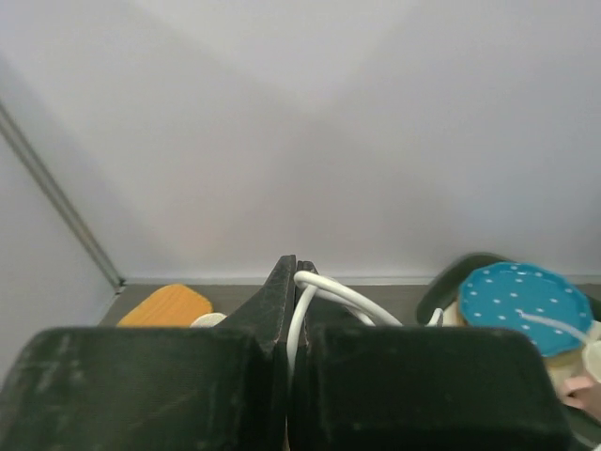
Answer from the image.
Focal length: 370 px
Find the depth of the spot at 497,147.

61.8 centimetres

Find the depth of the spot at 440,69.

55.8 centimetres

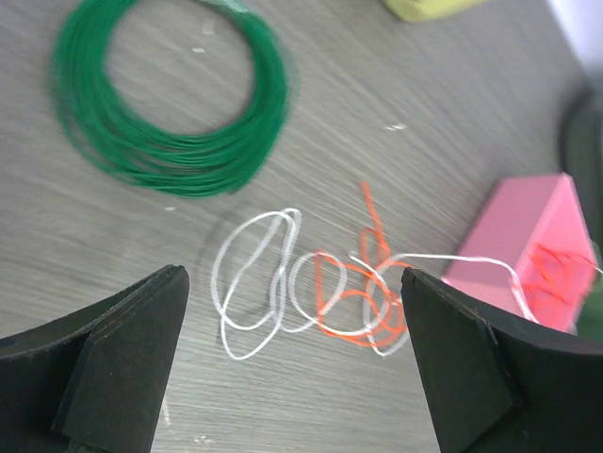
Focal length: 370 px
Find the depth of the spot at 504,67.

44.8 centimetres

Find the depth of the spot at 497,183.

45.1 centimetres

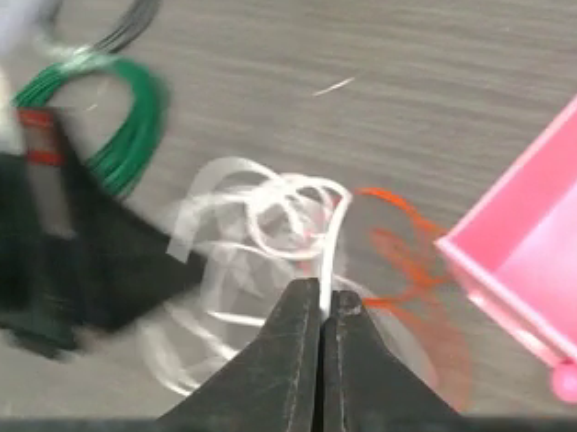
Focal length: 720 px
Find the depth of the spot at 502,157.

39.6 centimetres

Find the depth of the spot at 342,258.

40.8 centimetres

